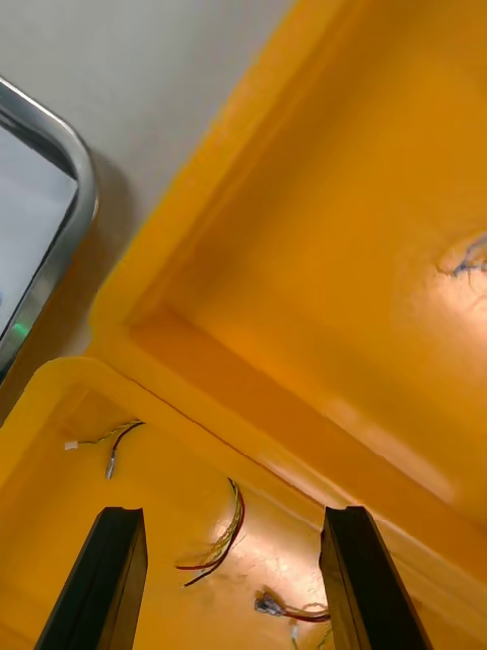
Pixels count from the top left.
Input: Is the camera closer to the point at (163, 239) than to the point at (76, 454)?
Output: yes
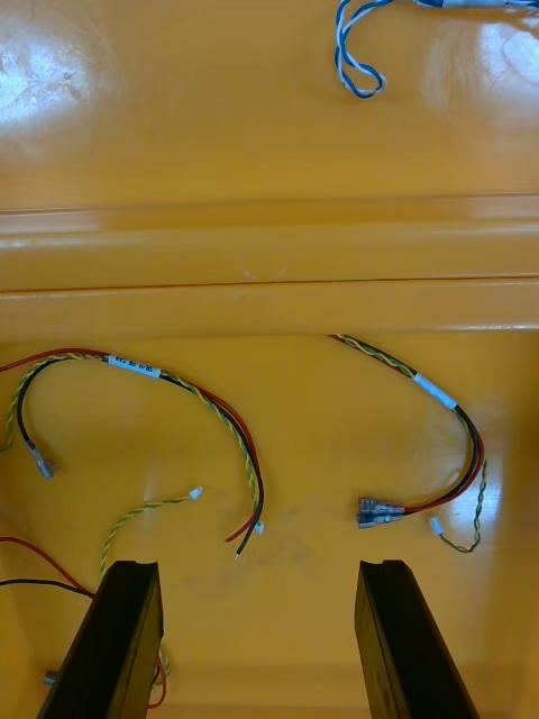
Input: Is the camera closer to the point at (460, 263) than to the point at (328, 460)?
Output: yes
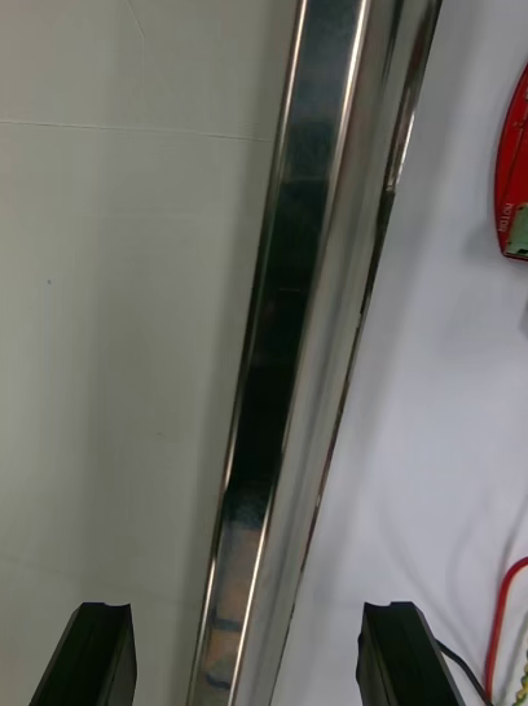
Input: Is the camera closer to the point at (214, 263) than to the point at (399, 87)?
Output: no
